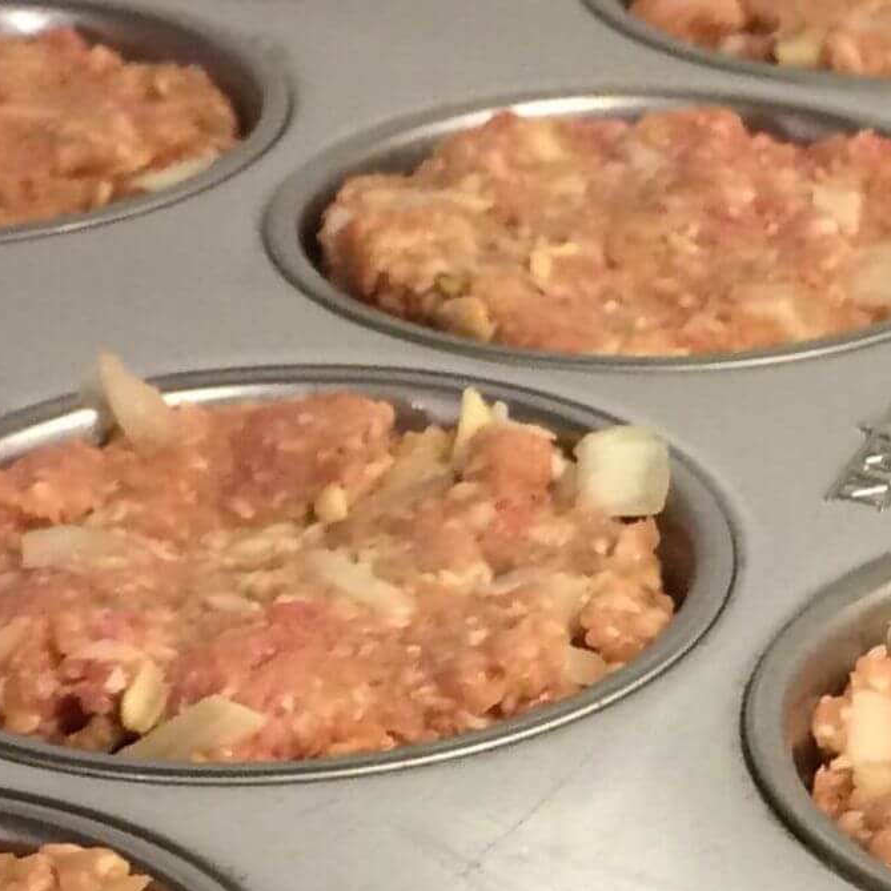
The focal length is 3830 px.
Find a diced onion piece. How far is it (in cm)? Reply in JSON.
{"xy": [199, 730], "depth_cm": 29.7}
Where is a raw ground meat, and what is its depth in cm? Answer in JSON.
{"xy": [646, 237], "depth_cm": 36.8}
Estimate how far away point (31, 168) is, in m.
0.384
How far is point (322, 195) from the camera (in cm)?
37.5
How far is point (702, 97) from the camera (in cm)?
39.4
